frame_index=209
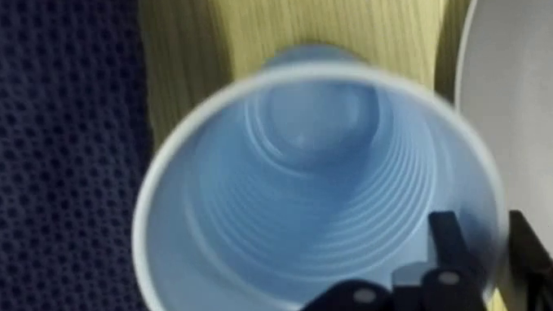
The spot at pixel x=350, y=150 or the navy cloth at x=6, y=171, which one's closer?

the navy cloth at x=6, y=171

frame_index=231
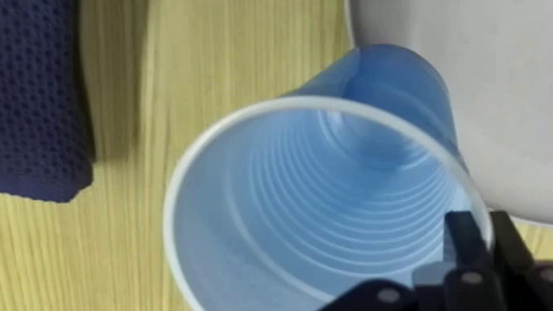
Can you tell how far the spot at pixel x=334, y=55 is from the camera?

around 32 centimeters

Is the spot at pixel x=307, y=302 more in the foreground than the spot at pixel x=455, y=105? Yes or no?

yes

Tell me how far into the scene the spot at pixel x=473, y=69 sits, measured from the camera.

around 31 centimeters

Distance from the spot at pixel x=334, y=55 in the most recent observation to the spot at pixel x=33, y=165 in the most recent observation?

around 16 centimeters

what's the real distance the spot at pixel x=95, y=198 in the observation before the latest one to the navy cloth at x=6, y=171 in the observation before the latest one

around 3 centimeters

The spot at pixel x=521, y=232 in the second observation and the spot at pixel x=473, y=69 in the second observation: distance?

around 11 centimeters

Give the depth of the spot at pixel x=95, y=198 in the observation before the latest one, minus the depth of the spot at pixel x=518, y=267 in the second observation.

9 centimeters

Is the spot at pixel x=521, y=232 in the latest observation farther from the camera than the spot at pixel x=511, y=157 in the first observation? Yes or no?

yes

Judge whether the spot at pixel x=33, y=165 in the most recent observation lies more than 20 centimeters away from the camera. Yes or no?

yes

